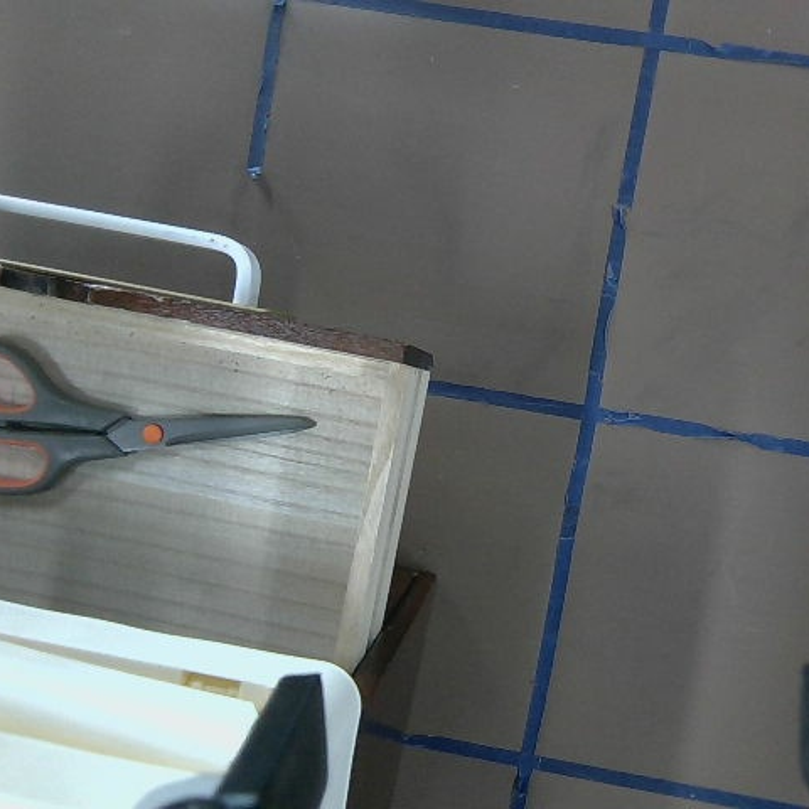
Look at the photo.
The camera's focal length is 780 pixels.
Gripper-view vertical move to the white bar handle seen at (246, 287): up
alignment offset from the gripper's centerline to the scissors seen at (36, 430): 25.4 cm to the left / 2.2 cm up
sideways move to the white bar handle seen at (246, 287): 13.1 cm to the left
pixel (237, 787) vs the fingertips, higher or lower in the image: lower
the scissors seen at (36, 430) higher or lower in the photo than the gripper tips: higher
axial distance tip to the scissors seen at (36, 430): 24.9 cm
